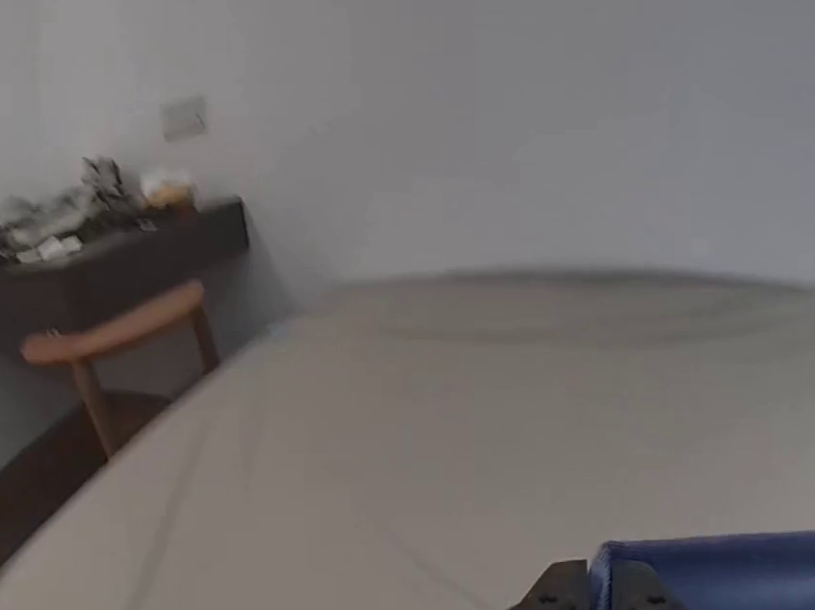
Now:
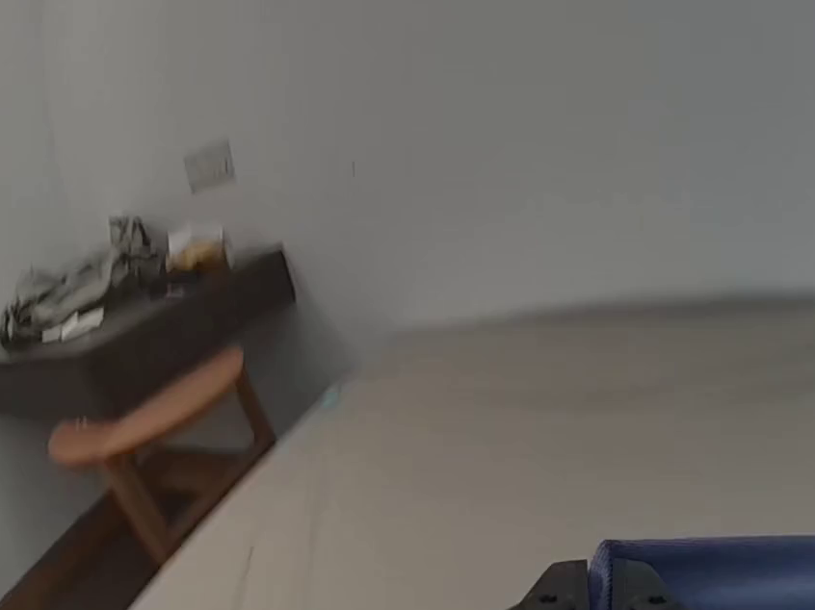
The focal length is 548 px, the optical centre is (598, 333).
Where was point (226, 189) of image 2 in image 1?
[198, 140]
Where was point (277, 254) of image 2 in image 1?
[237, 206]
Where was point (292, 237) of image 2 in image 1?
[251, 191]
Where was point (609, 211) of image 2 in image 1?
[529, 188]
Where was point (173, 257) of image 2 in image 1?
[146, 196]
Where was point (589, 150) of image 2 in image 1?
[517, 135]
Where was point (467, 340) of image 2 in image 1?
[398, 290]
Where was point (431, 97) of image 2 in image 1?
[389, 78]
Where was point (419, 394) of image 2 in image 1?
[353, 327]
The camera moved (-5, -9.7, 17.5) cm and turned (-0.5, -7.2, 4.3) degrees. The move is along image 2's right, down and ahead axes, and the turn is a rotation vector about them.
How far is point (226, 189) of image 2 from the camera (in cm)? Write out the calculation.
Match in image 1: (198, 140)
Lens distortion: too large to triangulate
Depth ~ 113.4 cm
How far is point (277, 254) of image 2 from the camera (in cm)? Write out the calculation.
Match in image 1: (237, 206)
Lens distortion: too large to triangulate
Depth ~ 116.8 cm
